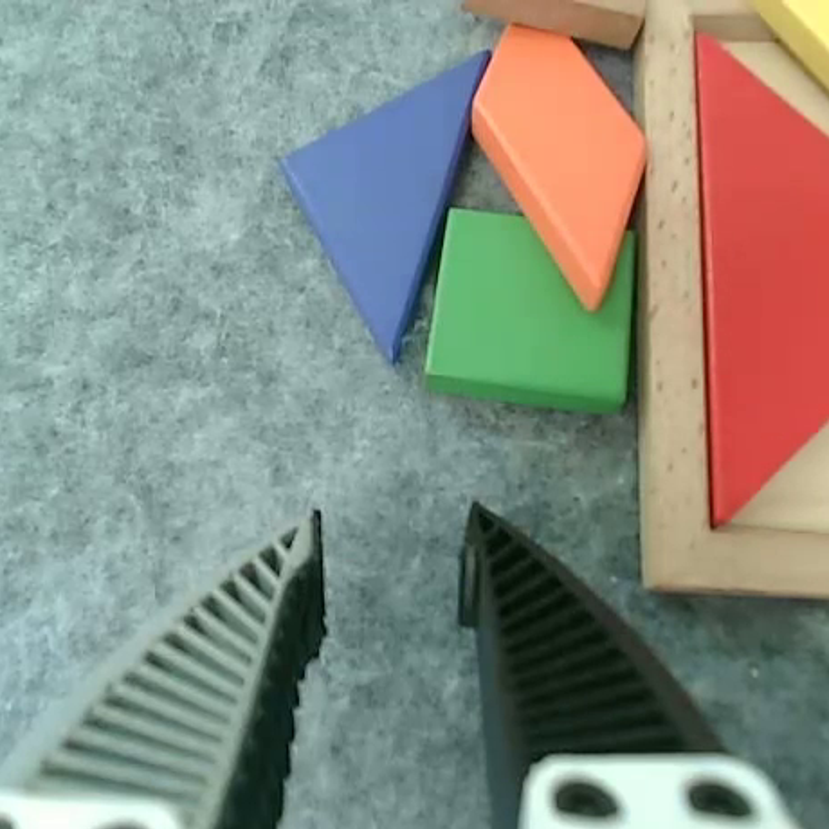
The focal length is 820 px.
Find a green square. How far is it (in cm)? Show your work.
Position in the image: (516, 337)
Edge pixels: (435, 298), (629, 323)
Size in pixels = √((629 - 435)² + (323 - 298)²) = 196 px
Actual size ≈ 3.4 cm
Depth = focal length · actual size / size in pixels = 820 · 3.4 / 196 = 14.2 cm
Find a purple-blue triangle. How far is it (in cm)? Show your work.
Position in the image: (372, 184)
Edge pixels: (283, 160), (444, 208)
Size in pixels = √((444 - 283)² + (208 - 160)²) = 168 px
Actual size ≈ 3.1 cm
Depth = focal length · actual size / size in pixels = 820 · 3.1 / 168 = 15.1 cm
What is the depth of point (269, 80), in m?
0.163
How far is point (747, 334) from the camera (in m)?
0.136
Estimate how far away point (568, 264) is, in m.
0.140
